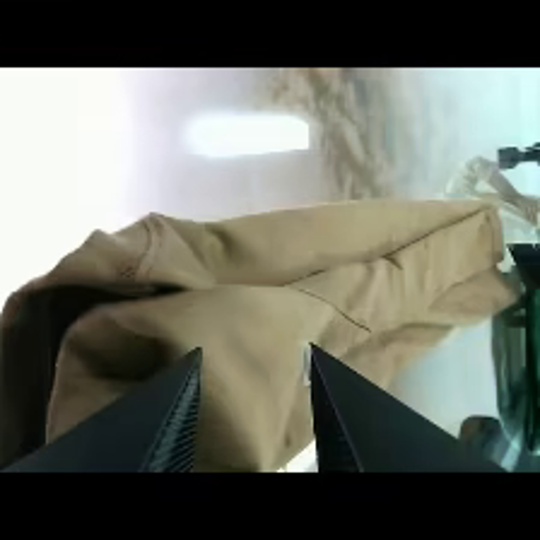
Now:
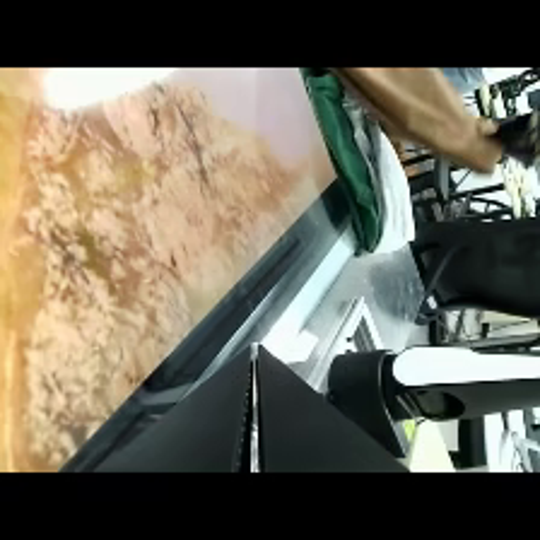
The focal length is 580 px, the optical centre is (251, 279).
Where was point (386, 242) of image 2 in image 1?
out of view
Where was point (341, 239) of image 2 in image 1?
[514, 435]
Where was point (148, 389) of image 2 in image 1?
out of view
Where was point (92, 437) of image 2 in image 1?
out of view
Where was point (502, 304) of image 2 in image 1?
out of view
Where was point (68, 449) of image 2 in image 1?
out of view
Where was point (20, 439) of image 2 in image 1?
out of view
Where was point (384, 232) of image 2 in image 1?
out of view
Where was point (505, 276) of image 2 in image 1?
out of view
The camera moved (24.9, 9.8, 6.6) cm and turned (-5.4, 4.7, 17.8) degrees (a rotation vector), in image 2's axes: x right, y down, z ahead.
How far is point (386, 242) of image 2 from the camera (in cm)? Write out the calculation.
Same point in image 1: out of view, so can't triangulate
Depth ≈ 98.0 cm
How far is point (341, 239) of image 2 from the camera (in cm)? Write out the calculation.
Same point in image 1: (514, 435)
Lens distortion: small
Corrected for the turn = (514, 435) rotated by (5.4, -4.7, -17.8) degrees = (481, 298)
Shift in x = 481 - 341 = 140 px
Pixels from centre = 481 - 251 = 230 px
Depth = (focal length × move right - pixels from centre × move ahead) / shift = (580 × 24.9 - 230 × 6.6) / 140 = (14442 - 1518) / 140 = 12924 / 140 = 92.3 cm
